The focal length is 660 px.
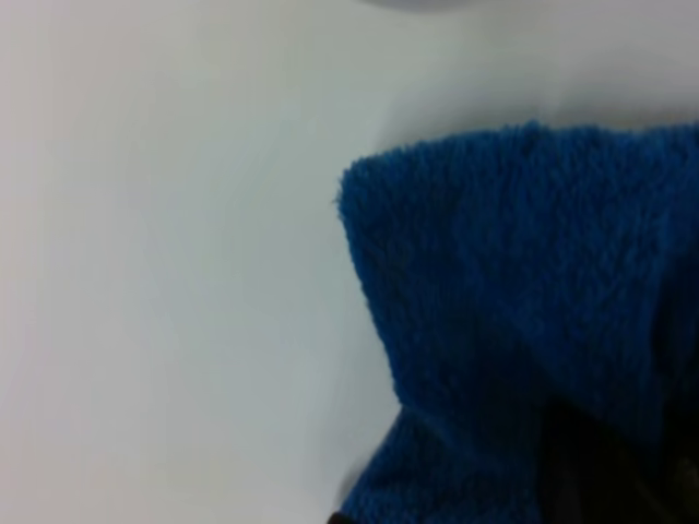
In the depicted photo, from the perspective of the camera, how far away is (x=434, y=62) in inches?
5.05

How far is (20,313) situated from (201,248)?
0.056m

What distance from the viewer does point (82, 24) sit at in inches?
5.95

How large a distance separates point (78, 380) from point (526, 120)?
4.86 inches

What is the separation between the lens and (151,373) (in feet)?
0.530

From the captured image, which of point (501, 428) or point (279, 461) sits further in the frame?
point (279, 461)

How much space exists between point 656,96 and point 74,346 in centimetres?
14.1

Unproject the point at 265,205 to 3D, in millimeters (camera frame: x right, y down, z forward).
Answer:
(-17, -14, 145)

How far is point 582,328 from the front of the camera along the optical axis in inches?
4.68

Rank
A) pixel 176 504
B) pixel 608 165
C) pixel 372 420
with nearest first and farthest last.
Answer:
pixel 608 165 < pixel 372 420 < pixel 176 504

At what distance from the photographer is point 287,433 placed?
0.152 meters

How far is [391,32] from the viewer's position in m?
0.130

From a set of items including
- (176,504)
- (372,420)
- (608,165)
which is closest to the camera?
(608,165)

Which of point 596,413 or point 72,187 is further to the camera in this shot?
point 72,187

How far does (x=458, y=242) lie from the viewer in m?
0.123

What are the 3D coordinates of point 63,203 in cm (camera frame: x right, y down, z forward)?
(-6.7, -1.5, 16.1)

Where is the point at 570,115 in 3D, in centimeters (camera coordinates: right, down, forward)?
(4.2, -2.8, 12.2)

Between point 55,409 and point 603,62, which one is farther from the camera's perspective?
point 55,409

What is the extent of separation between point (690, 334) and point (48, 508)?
0.529 feet

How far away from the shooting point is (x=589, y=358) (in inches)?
4.68

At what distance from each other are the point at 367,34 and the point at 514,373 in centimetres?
7.2

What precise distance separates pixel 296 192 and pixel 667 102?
0.072m

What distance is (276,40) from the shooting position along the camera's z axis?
138mm
